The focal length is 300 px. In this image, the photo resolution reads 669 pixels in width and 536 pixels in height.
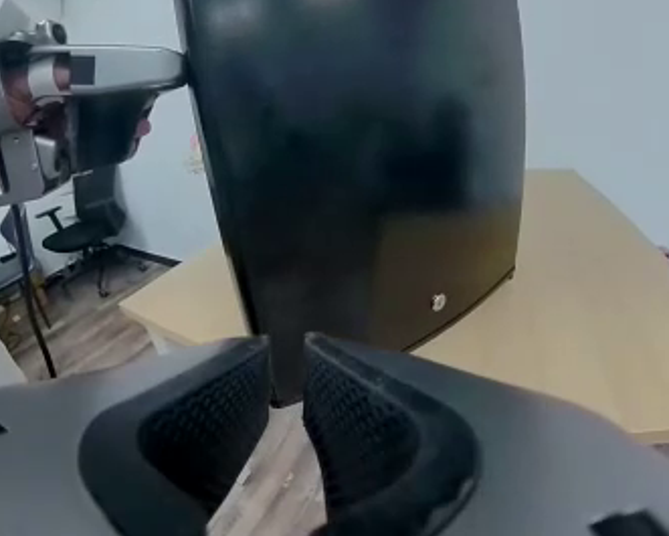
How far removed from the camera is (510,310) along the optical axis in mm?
442

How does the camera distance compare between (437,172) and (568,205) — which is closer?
(437,172)

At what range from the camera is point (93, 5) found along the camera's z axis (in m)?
1.171

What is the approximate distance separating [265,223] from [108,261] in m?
2.713

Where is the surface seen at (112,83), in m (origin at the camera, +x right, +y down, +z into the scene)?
(-0.141, -0.111, 0.138)

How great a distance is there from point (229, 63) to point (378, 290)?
0.241 meters

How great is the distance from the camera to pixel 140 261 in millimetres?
2220

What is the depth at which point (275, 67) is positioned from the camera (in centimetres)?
17.1

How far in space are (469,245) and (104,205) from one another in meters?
2.335

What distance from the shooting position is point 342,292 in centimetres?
28.5

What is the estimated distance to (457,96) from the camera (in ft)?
0.867

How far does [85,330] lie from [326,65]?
80.66 inches

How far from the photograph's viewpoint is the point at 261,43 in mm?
160

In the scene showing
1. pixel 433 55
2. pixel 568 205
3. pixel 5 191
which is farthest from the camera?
pixel 568 205

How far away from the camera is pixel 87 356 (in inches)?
52.92

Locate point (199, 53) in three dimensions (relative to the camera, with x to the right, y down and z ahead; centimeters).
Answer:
(-8.3, -13.1, 14.6)

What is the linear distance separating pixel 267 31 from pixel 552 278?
0.556 m

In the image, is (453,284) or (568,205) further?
(568,205)

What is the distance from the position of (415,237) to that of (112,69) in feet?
0.976

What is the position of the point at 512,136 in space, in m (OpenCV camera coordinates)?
(0.235, -0.155, 0.347)

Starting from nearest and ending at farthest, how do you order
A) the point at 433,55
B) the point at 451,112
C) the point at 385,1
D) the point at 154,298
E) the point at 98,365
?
the point at 385,1, the point at 433,55, the point at 451,112, the point at 154,298, the point at 98,365

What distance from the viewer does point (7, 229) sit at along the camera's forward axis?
1.248m

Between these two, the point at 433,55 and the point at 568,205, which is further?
the point at 568,205
